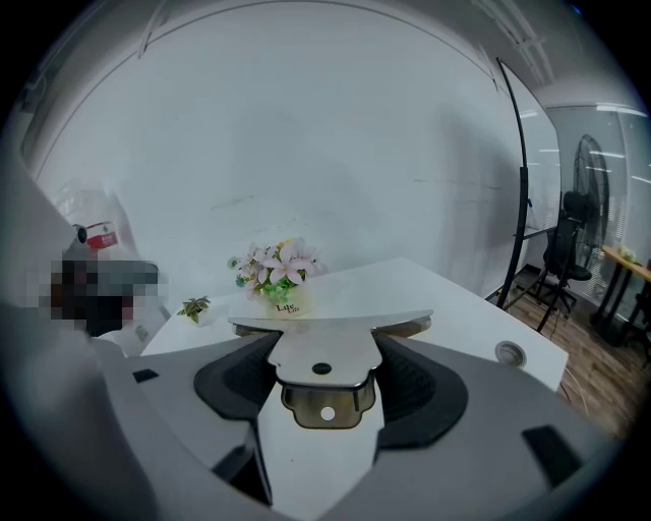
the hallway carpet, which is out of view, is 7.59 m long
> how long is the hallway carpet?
7.59 m
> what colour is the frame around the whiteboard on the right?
the whiteboard's frame is black.
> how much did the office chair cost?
can't tell from the photo
> Using depth, how far is the spot at 320,350 from the spot at pixel 322,369, in centimetres? Answer in JSON.
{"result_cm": 1.6}
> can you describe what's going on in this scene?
a gripper is pointed at a white table against a plain wall, with some flowers and a small green plant sitting on it. on the right there's a framed board, a big fan and a chair on a wood-look floor. part of the left side is pixelated, next to what looks like a plastic bag.
